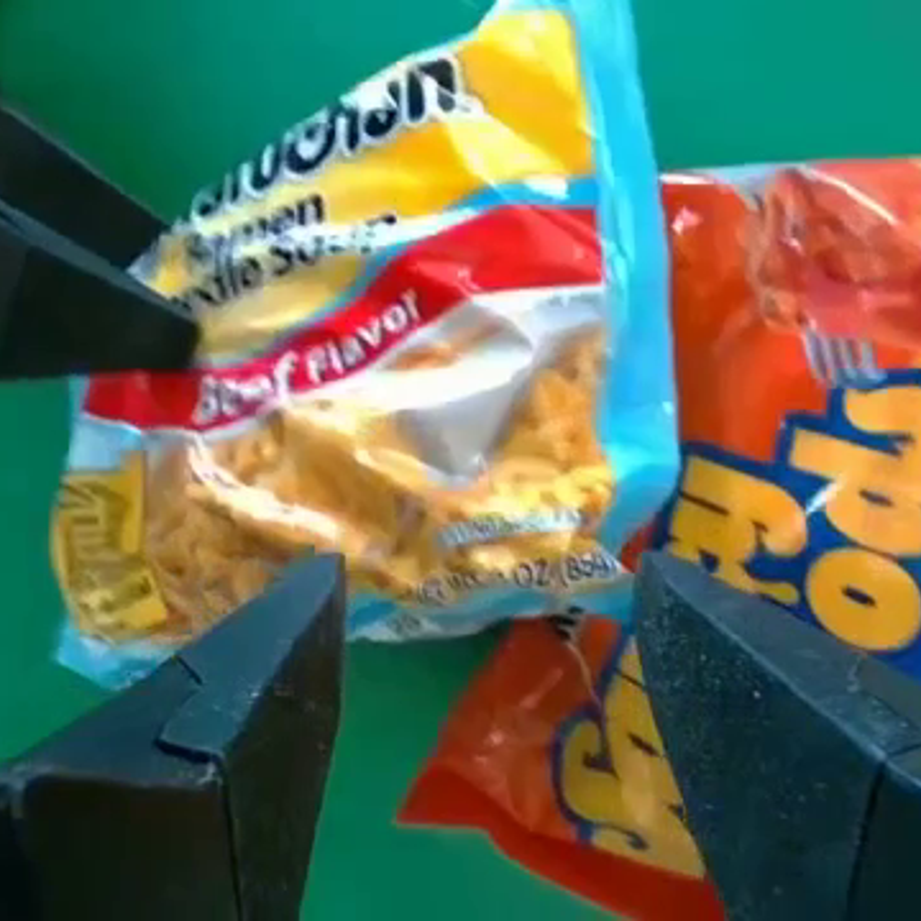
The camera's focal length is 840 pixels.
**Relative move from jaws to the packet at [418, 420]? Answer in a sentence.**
For the jaws to reach the packet at [418, 420], they need to travel 0.012 metres left, 0.015 metres up and 0.032 metres forward.

